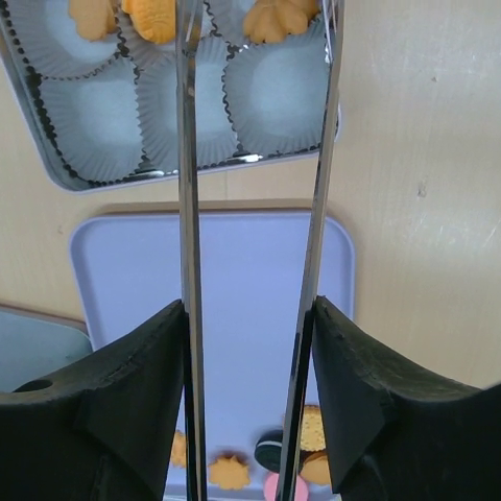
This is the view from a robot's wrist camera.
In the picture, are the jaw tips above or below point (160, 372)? In the picture, the jaw tips are above point (160, 372).
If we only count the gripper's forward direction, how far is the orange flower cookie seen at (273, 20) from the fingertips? That'd be 15.6 centimetres.
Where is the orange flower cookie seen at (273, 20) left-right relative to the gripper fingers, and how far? 1.1 centimetres right.
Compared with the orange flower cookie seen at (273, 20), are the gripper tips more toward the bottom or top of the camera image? The gripper tips are nearer the bottom of the camera image than the orange flower cookie seen at (273, 20).
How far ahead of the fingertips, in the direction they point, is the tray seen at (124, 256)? The tray seen at (124, 256): 12.8 centimetres.
